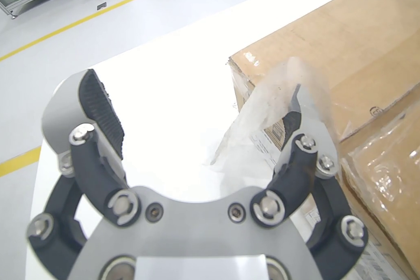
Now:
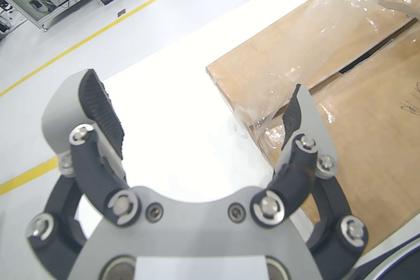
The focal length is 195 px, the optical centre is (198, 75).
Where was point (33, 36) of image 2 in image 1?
[0, 22]
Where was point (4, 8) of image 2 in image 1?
out of view
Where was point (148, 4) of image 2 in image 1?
[132, 0]
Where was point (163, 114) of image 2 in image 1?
[148, 119]
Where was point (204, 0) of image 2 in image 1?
[192, 1]
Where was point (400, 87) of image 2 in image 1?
out of view
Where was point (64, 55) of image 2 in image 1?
[31, 46]
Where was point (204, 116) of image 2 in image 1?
[203, 123]
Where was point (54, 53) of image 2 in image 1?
[20, 43]
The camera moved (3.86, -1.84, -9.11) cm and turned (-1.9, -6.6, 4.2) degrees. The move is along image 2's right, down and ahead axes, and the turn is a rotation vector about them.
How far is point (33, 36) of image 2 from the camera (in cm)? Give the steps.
Same point in image 1: (0, 22)
Lens distortion: too large to triangulate
Estimated depth ~ 306.7 cm
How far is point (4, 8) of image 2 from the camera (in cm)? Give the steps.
Same point in image 1: out of view, so can't triangulate
Estimated depth ~ 473.3 cm
